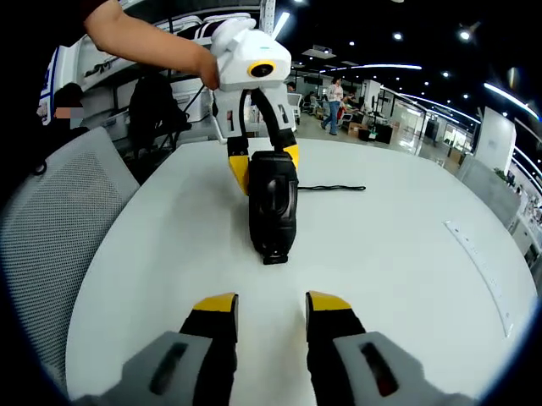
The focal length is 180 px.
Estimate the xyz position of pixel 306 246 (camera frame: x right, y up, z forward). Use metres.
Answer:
(0.035, -0.041, 0.193)

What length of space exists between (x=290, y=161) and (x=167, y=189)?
231mm

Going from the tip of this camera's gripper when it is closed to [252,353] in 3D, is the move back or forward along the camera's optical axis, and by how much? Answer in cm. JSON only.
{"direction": "back", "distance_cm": 2.4}

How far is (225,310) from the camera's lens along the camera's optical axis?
0.271ft

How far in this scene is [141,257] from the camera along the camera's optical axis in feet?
0.521

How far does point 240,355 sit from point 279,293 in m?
0.066

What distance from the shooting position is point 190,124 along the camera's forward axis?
38.19 inches

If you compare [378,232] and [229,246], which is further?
[378,232]

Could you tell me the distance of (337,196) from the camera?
0.913 feet

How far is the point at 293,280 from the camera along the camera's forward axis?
0.517 ft

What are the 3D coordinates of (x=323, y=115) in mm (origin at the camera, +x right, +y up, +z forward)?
(1504, 2910, 4850)

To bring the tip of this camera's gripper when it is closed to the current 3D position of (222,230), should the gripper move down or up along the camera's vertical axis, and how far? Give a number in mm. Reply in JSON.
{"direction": "up", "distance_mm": 37}

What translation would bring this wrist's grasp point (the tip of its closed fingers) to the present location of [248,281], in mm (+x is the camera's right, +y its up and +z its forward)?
(-28, -4, 29)

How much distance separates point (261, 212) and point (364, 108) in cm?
569.0

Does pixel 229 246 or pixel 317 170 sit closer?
pixel 229 246

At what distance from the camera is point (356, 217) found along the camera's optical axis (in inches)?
9.34

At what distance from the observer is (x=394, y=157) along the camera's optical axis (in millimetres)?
526

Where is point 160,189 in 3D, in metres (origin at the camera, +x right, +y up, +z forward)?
(-0.204, 0.035, 0.274)

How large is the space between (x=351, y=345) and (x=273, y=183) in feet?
0.439

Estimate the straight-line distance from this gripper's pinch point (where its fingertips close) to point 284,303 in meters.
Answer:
0.023

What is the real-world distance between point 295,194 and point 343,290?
10.2cm

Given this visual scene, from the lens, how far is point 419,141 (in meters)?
3.785

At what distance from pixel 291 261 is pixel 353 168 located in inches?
12.01

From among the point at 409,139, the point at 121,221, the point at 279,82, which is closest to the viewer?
the point at 279,82

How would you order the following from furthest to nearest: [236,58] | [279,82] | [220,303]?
[279,82] > [236,58] > [220,303]

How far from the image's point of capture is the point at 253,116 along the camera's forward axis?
1.059 metres

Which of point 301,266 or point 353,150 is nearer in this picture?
point 301,266
